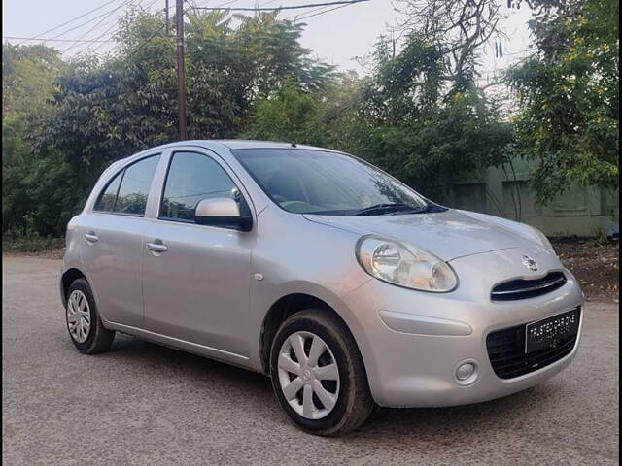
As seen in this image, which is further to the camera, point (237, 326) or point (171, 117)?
point (171, 117)

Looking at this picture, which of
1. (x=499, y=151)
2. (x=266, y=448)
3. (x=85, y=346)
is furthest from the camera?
(x=499, y=151)

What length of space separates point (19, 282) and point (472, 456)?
1008 centimetres

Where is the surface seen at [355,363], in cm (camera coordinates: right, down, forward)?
(23, 67, 336)

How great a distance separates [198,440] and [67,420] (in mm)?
917

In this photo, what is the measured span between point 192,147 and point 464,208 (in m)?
9.86

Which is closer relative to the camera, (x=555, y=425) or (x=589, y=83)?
(x=555, y=425)

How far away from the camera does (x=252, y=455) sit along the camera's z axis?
3320 millimetres

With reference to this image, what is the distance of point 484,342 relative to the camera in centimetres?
322

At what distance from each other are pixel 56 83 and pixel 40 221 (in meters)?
5.68

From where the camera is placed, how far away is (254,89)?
774 inches

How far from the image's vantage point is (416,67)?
13062 millimetres

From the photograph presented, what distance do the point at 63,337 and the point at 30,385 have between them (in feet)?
5.62

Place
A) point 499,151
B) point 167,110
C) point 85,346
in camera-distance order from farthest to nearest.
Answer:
point 167,110 > point 499,151 > point 85,346

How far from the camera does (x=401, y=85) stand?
13.1m

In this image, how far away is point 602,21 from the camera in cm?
751

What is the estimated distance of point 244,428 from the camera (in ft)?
12.2

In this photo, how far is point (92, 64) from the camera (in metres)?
17.5

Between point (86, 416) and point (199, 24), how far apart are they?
67.7ft

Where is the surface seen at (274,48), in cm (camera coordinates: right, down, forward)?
(-115, -586, 2069)

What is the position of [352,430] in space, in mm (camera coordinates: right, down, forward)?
(221, 1058, 3494)

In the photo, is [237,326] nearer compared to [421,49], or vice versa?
[237,326]

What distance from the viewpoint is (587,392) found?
13.9 feet
